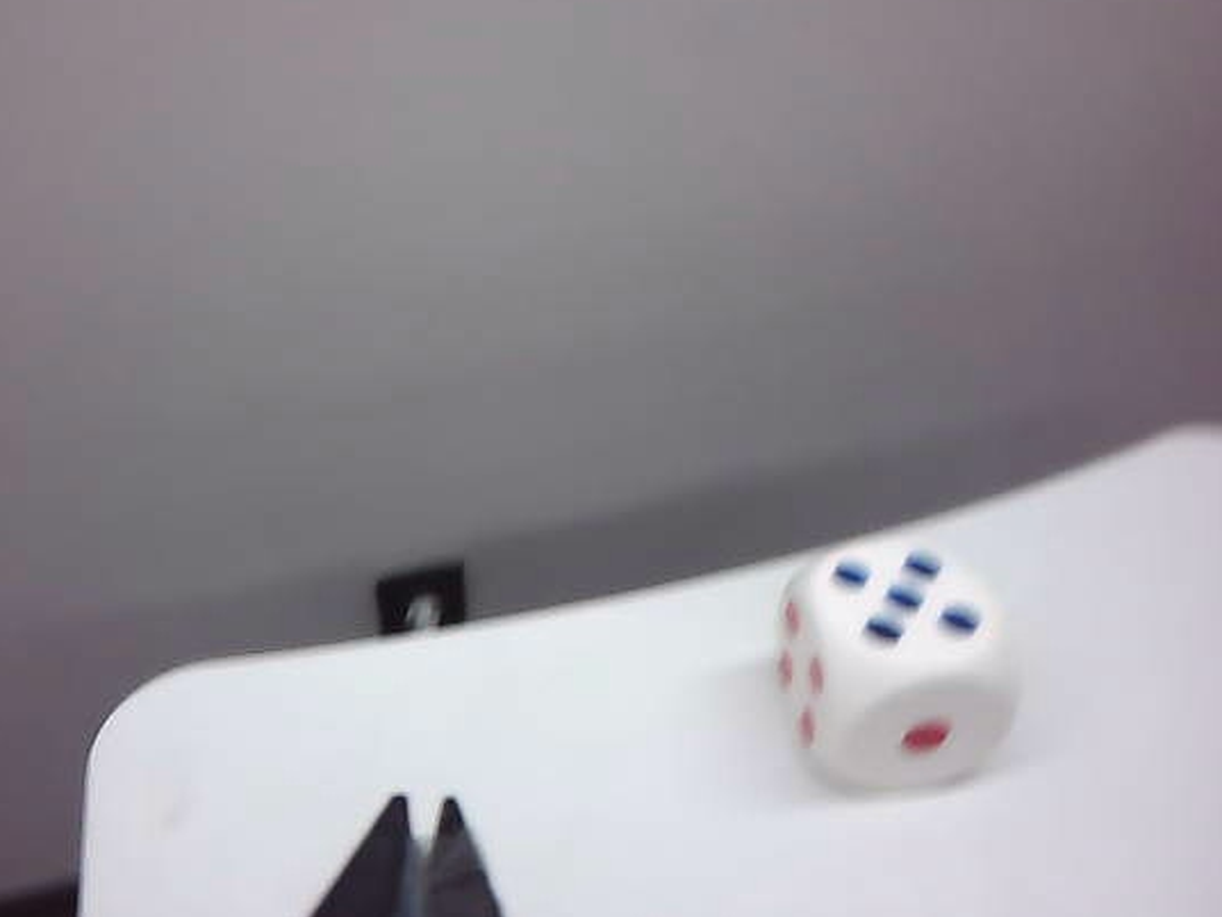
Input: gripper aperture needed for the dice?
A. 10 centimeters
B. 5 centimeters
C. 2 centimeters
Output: A. 10 centimeters
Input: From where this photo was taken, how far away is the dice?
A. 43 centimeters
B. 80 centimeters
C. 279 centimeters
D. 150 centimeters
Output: A. 43 centimeters
